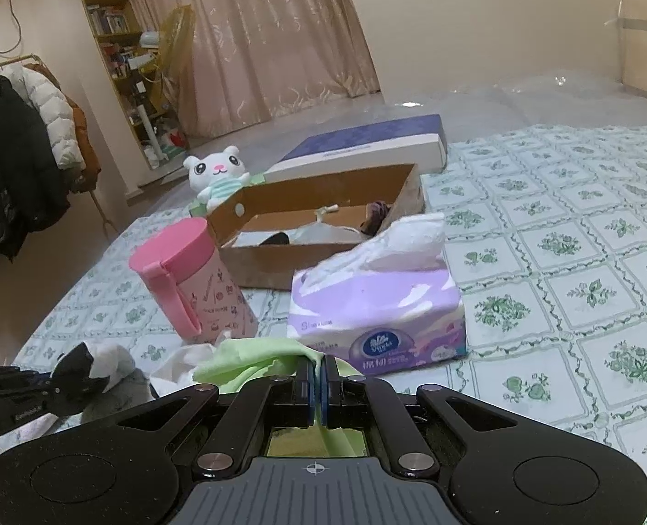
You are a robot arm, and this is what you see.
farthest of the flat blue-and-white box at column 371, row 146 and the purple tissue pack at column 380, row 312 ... The flat blue-and-white box
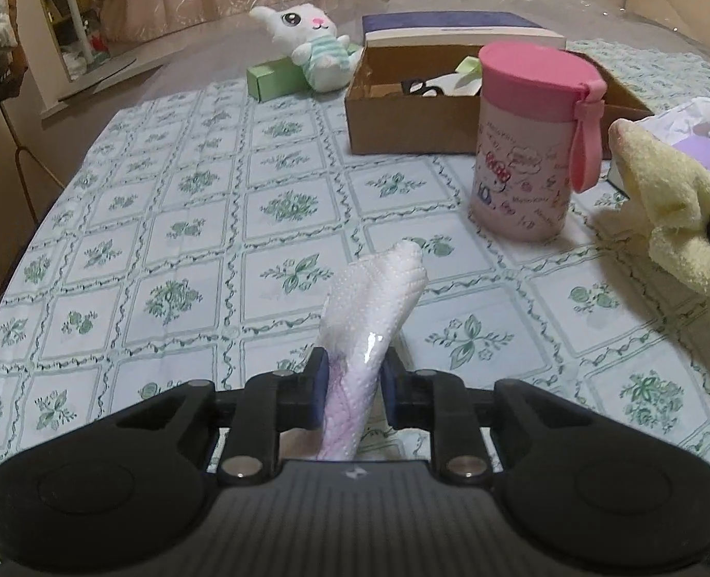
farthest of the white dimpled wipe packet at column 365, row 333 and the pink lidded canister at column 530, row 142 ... The pink lidded canister
